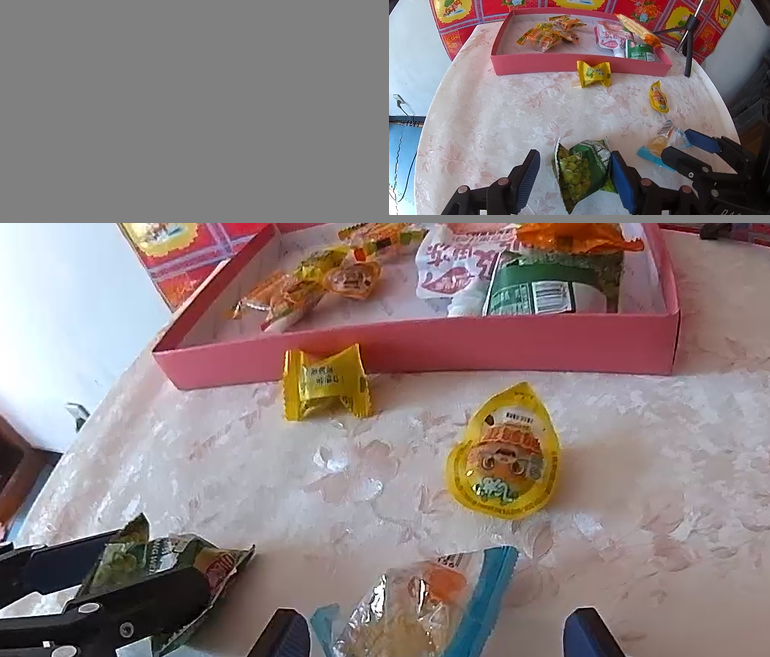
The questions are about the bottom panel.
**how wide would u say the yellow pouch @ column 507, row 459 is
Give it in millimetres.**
My estimate is 37 mm.

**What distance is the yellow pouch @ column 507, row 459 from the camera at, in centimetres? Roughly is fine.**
It's about 15 cm away.

